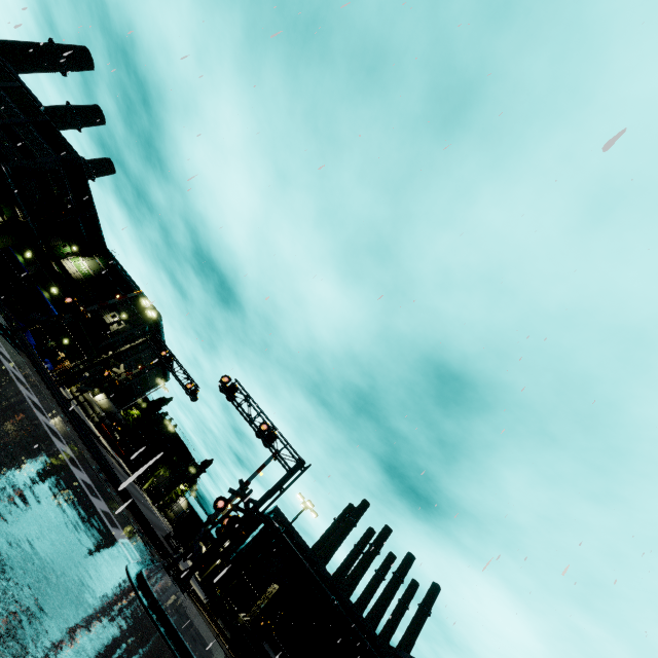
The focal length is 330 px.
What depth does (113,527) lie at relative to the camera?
12164mm

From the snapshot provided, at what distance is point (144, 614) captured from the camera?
8.41 m

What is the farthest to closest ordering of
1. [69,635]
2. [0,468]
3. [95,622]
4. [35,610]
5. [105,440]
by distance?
[105,440] → [0,468] → [95,622] → [69,635] → [35,610]

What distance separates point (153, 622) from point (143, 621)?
0.96 metres

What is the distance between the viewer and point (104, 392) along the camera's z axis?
57.1 meters

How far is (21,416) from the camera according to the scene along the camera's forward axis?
9789 mm

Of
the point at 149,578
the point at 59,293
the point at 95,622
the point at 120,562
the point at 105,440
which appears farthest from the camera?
the point at 105,440

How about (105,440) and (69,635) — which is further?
(105,440)

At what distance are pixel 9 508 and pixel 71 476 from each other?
24.1ft

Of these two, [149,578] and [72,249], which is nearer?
[149,578]

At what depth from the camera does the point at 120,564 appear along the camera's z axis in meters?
9.48

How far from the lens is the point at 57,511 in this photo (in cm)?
717

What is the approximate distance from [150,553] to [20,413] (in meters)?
11.8

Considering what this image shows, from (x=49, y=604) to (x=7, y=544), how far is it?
97 cm

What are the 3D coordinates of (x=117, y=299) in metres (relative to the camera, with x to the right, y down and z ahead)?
(-14.71, -2.04, 22.91)

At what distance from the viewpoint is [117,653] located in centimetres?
535

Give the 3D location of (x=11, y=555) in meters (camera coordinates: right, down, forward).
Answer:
(-4.09, 2.93, 4.25)

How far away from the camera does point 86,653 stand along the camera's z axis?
4.43m

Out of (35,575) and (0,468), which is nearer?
(35,575)

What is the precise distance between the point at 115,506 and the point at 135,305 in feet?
137

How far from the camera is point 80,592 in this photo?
5535 millimetres

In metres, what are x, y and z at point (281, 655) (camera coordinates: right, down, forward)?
(-3.02, 20.65, 20.81)

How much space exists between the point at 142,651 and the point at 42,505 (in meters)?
3.50
